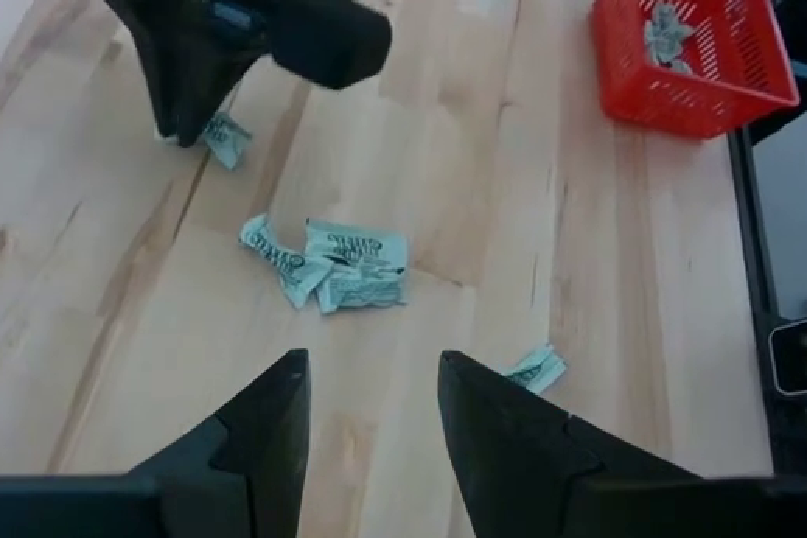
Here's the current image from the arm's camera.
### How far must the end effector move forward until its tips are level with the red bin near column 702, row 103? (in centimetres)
27.0cm

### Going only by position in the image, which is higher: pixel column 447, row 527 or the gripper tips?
The gripper tips

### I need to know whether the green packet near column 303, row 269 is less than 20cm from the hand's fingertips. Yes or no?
Yes

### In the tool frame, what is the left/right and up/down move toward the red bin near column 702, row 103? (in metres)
Right: 0.245m and up: 0.056m

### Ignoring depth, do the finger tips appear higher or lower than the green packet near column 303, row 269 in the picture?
Lower

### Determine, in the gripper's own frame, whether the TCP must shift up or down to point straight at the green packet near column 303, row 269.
Down

